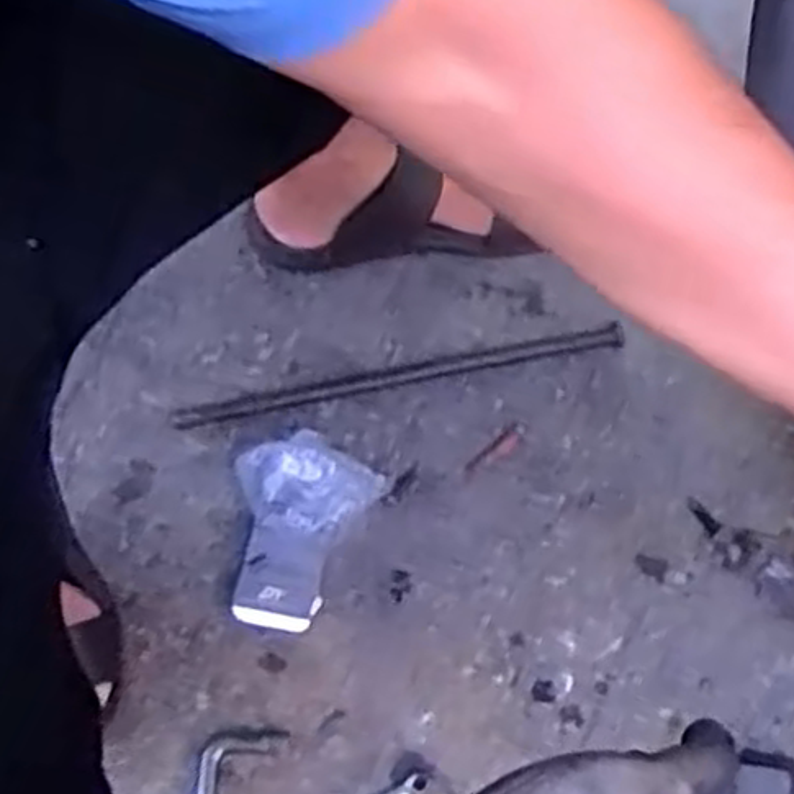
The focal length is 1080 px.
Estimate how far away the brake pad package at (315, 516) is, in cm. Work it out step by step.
Opposite edges: (302, 430), (302, 633)
Real span ≈ 14.2 cm
Span in pixels = 633 - 430 = 203 px
Depth = focal length × real span / span in pixels = 1080 × 14.2 / 203 = 75.5 cm
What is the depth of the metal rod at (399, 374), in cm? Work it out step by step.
Opposite edges: (174, 419), (624, 334)
Real span ≈ 34.6 cm
Span in pixels = √((624 - 174)² + (419 - 334)²) = 458 px
Depth = focal length × real span / span in pixels = 1080 × 34.6 / 458 = 81.6 cm
